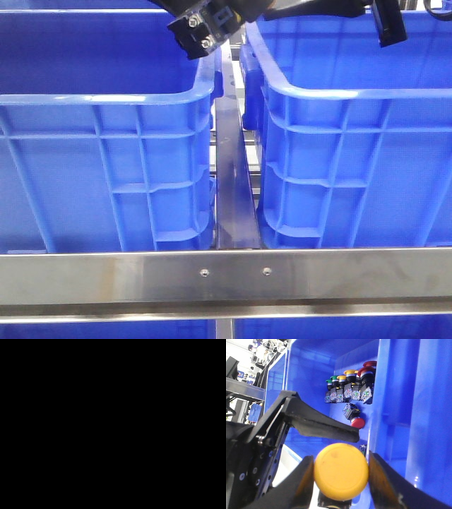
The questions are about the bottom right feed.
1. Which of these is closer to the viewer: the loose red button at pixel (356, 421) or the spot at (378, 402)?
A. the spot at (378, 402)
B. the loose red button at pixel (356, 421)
A
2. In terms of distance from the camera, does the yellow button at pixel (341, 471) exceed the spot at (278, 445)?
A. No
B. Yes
A
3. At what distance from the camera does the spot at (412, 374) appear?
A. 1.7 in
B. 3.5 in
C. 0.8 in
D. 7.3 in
D
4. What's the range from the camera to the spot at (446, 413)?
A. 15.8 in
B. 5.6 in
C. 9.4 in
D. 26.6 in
B
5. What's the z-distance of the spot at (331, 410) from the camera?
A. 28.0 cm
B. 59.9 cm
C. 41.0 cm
B
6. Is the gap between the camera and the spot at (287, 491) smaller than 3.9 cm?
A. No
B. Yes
A
